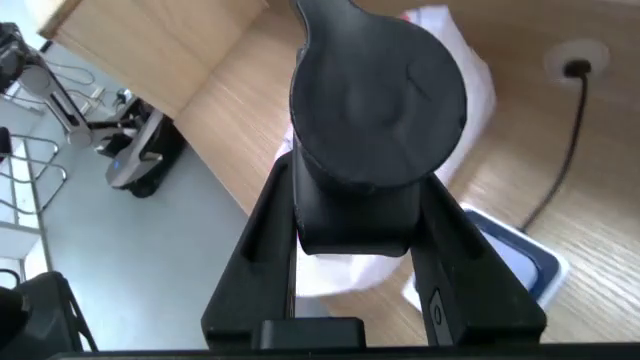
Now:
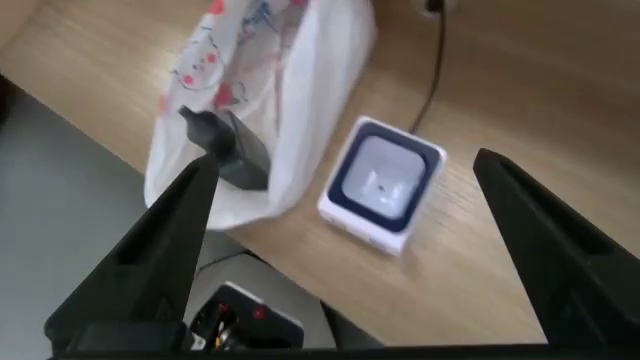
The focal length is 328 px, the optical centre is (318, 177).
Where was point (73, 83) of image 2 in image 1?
[220, 138]
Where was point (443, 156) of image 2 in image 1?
[563, 265]
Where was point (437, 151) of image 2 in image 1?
[556, 259]
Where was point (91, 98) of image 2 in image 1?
[229, 152]
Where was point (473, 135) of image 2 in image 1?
[621, 235]
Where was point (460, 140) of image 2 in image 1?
[599, 239]
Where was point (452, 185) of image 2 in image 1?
[582, 296]
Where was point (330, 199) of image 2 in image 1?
[415, 287]
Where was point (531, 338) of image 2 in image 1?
out of view
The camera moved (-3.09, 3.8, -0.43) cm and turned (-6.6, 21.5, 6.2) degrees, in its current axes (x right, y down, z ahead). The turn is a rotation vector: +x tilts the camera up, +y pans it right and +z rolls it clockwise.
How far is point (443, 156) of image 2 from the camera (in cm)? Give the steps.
Same point in image 1: (563, 265)
Lens distortion: small
With the camera's turn undone = (563, 265) rotated by (6.6, -21.5, -6.2) degrees = (409, 198)
Disparity in y = 198 - 156 = 42 px
Pixels from centre = 198 - 177 = 21 px
Depth = (focal length * move down - pixels from centre * move ahead) / disparity = (328 * 3.8 - 21 * (-0.43)) / 42 = (1246.4 - (-9.03)) / 42 = 1255.43 / 42 = 29.9 cm
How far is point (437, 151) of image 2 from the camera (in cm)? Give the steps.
Same point in image 1: (556, 259)
Lens distortion: small
With the camera's turn undone = (556, 259) rotated by (6.6, -21.5, -6.2) degrees = (404, 194)
Disparity in y = 194 - 151 = 43 px
Pixels from centre = 194 - 177 = 17 px
Depth = (focal length * move down - pixels from centre * move ahead) / disparity = (328 * 3.8 - 17 * (-0.43)) / 43 = (1246.4 - (-7.31)) / 43 = 1253.71 / 43 = 29.2 cm
